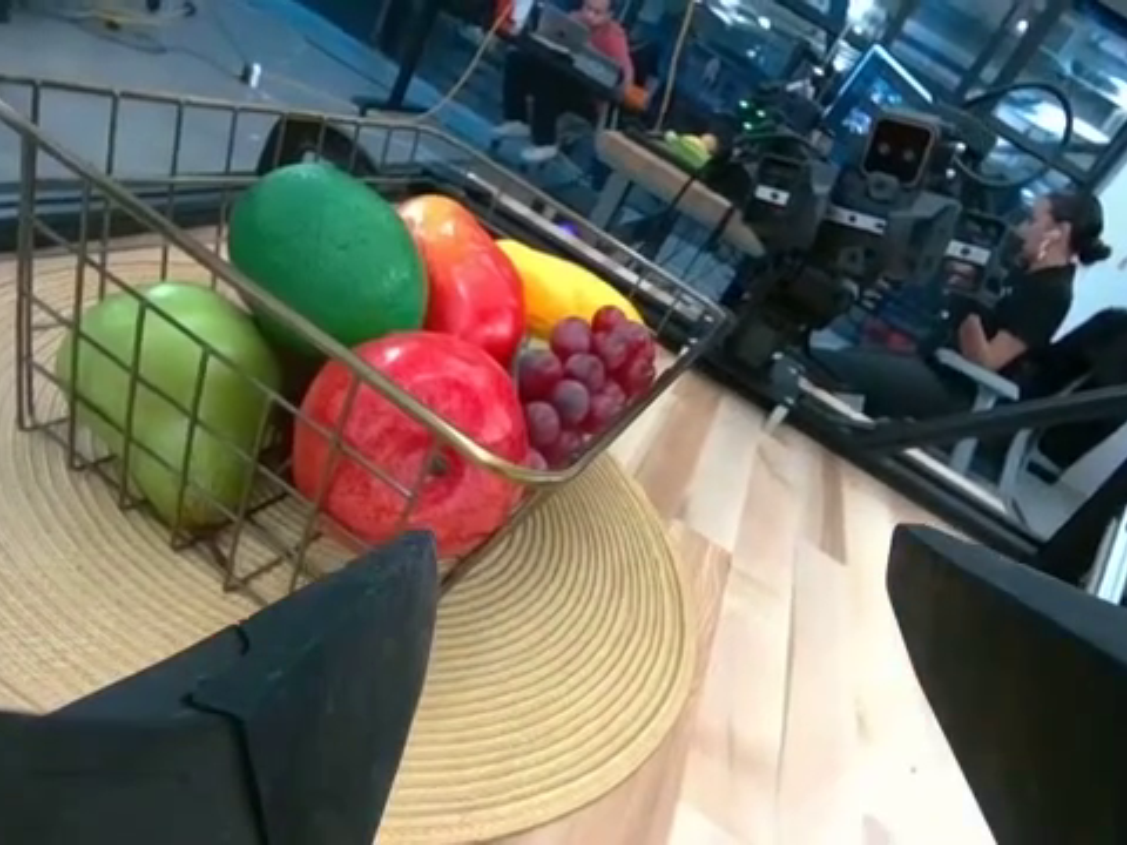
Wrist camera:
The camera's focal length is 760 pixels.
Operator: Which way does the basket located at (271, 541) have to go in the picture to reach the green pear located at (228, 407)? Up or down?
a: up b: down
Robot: a: up
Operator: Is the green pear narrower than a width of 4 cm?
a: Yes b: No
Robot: b: No
